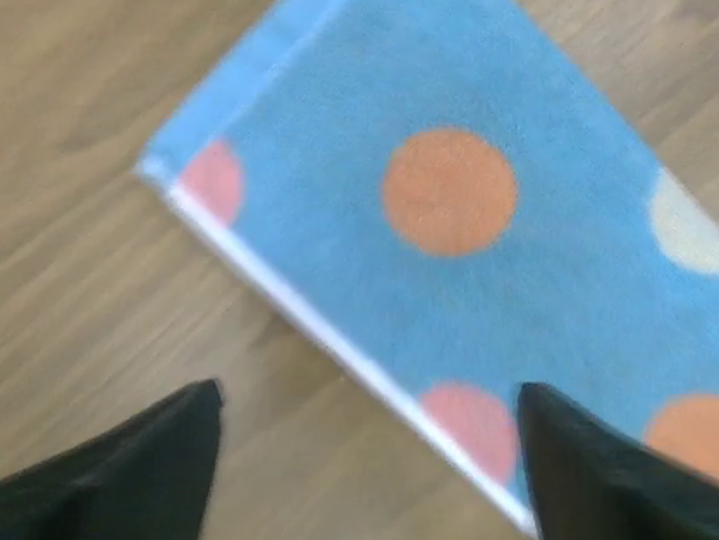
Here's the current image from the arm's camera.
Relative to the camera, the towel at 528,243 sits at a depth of 243 mm.
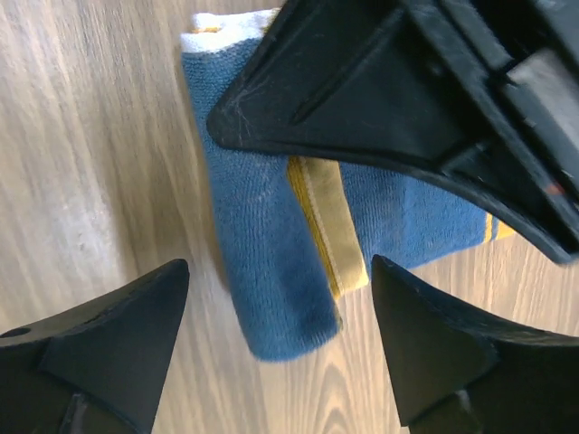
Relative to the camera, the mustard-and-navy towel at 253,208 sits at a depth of 138 mm.
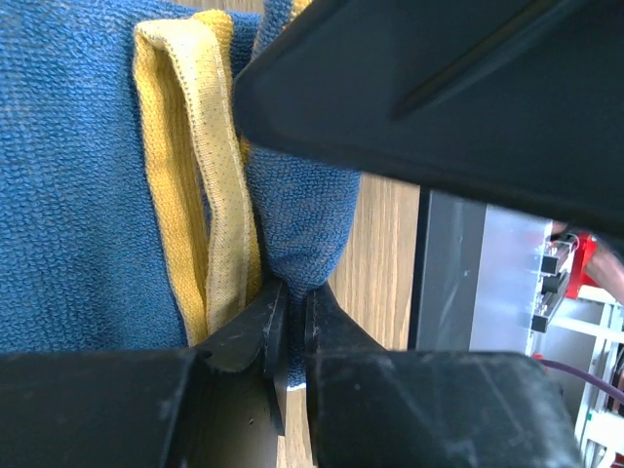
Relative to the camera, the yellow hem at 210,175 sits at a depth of 102 mm.
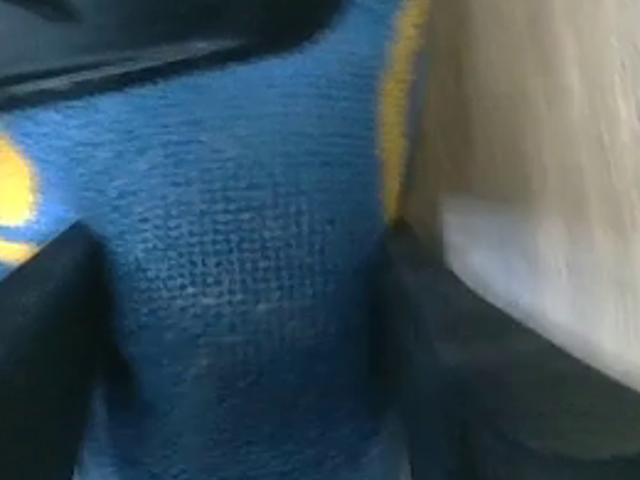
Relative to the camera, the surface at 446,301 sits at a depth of 107 mm.
